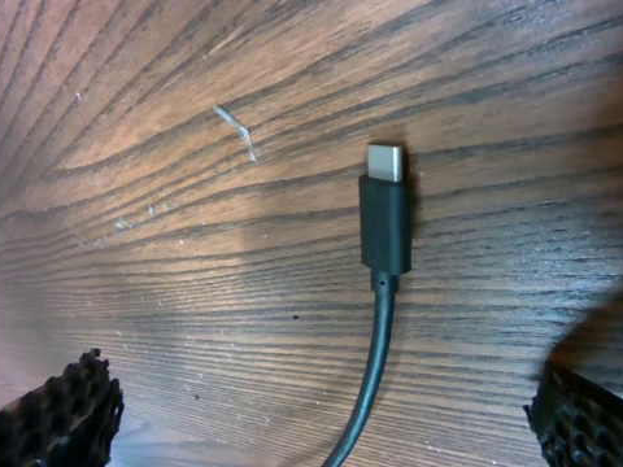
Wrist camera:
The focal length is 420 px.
The photo places the spot at pixel (509, 319) at a depth of 9.2 centimeters.
Between the spot at pixel (243, 96) and the spot at pixel (196, 340), the one that comes first in depth is the spot at pixel (243, 96).
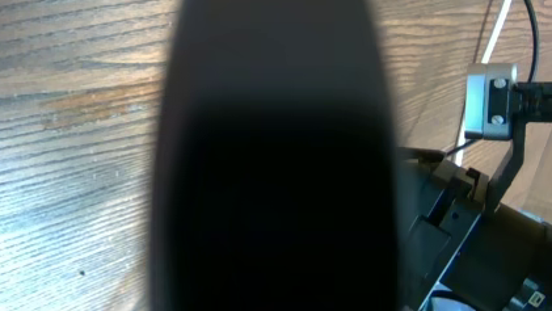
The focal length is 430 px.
The photo places the spot at pixel (550, 116) at a depth of 21.0 centimeters.
Between the spot at pixel (476, 61) and the spot at pixel (127, 228), the one that comes first in depth is the spot at pixel (127, 228).
